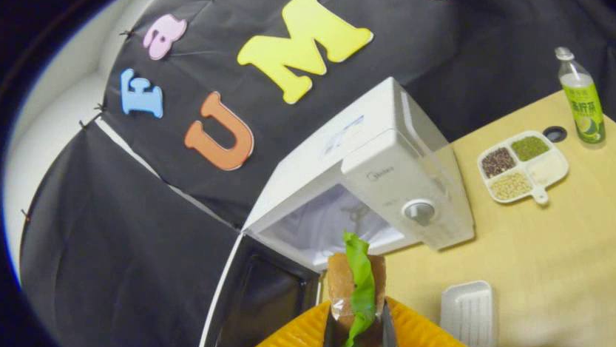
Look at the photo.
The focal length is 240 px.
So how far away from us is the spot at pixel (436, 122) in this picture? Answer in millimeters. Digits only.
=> 574
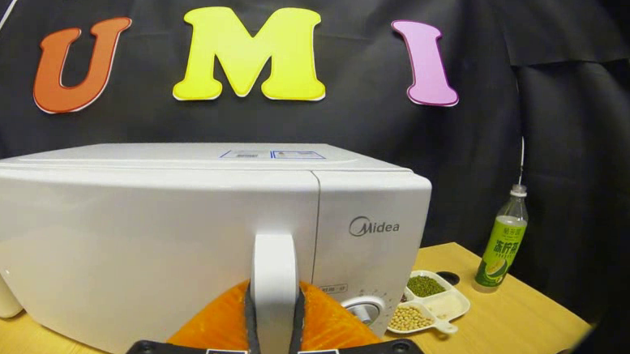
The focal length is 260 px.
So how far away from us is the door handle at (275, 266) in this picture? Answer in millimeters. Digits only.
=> 109
